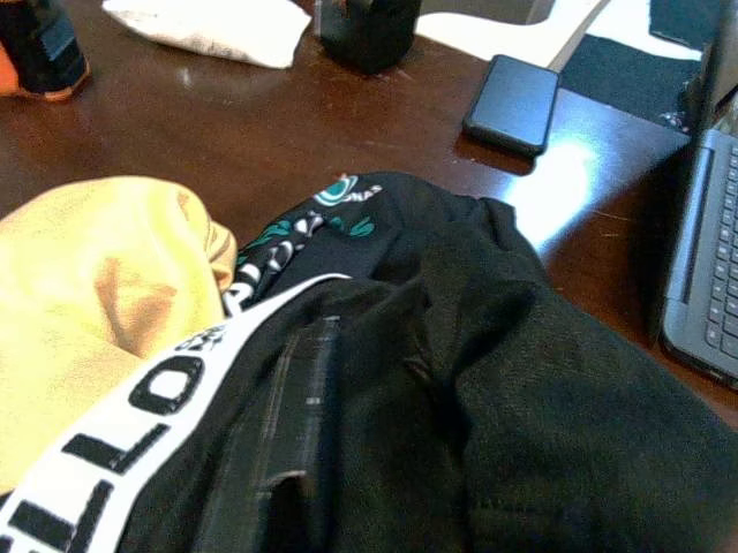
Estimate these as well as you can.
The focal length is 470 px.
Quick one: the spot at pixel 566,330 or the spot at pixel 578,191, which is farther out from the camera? spot at pixel 578,191
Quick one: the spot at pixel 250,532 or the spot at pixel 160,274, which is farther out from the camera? spot at pixel 160,274
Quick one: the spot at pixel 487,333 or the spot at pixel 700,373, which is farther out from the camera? spot at pixel 700,373
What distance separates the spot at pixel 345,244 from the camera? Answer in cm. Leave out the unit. 26.8
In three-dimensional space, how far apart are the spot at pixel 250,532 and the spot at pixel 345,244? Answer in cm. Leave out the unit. 20.5
